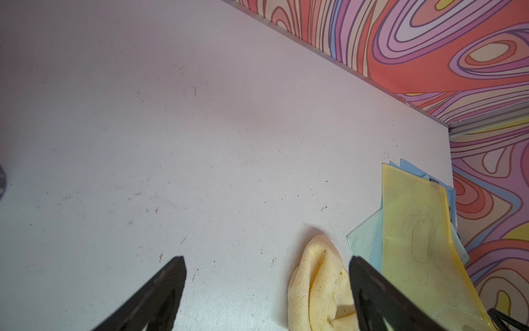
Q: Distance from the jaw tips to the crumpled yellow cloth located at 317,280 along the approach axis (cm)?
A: 13.3 cm.
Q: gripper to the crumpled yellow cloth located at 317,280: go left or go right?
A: Right.
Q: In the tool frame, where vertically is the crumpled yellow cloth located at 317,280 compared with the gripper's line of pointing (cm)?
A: Down by 21.9 cm.
